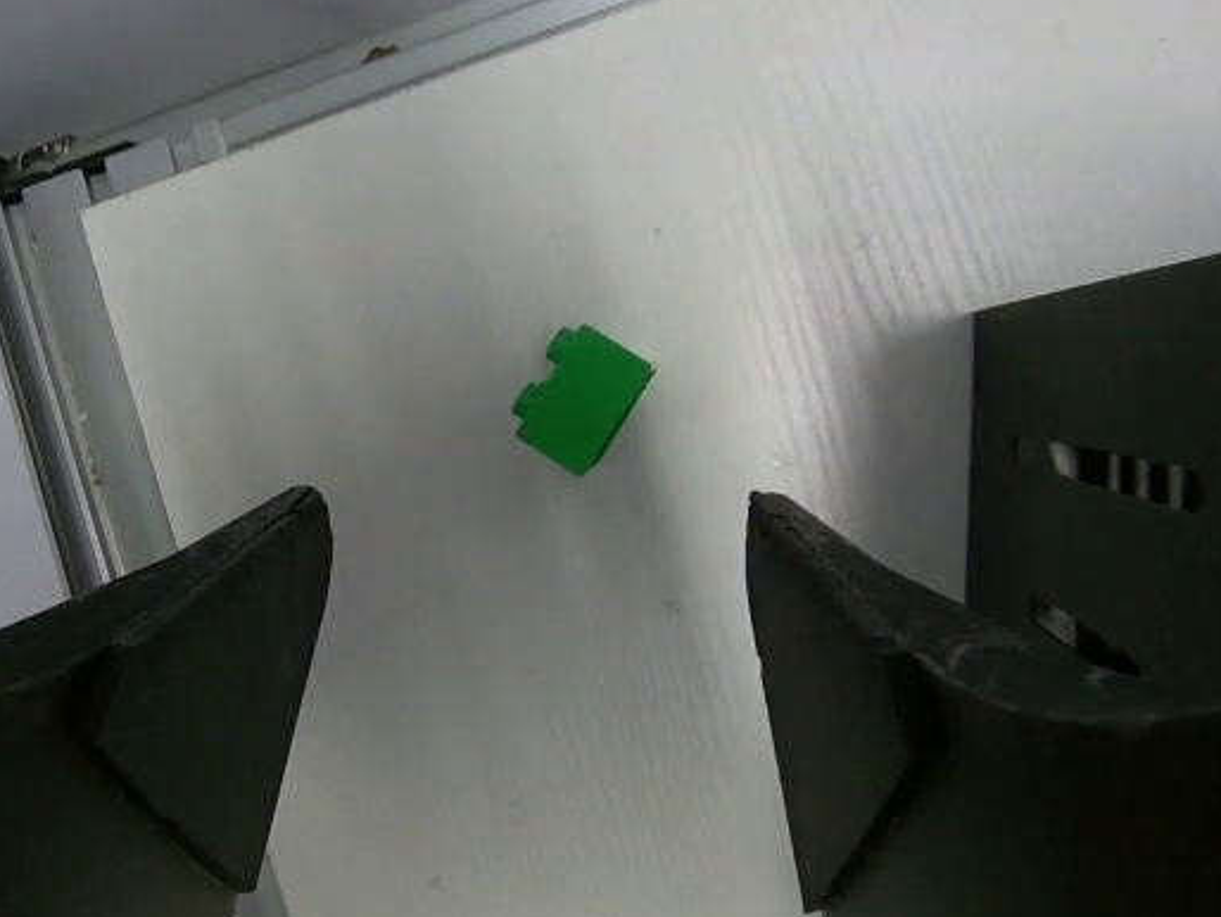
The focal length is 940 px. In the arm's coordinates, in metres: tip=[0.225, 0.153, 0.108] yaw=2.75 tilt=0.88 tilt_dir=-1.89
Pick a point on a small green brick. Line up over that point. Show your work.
Small green brick: pixel (571, 416)
Where the gripper would land: (575, 478)
Gap right in the picture ≈ -0.001 m
Gap up in the picture ≈ 0.014 m
Picture right, in the arm's axes = (cos(yaw), sin(yaw)) = (cos(2.75), sin(2.75)) = (-0.924, 0.382)
Picture up, in the arm's axes = (-sin(yaw), cos(yaw)) = (-0.382, -0.924)
Move = gap right × picture right + gap up × picture up = -0.001 × (-0.924, 0.382) + 0.014 × (-0.382, -0.924) = (-0.004, -0.013) m
New position = tip + move = (0.225, 0.153) + (-0.004, -0.013) = (0.221, 0.140) m
Length of the move = √((-0.004)² + (-0.013)²) = 0.014 m
Already lined up (within 0.02 m)? 0.014 < 0.02, so yes
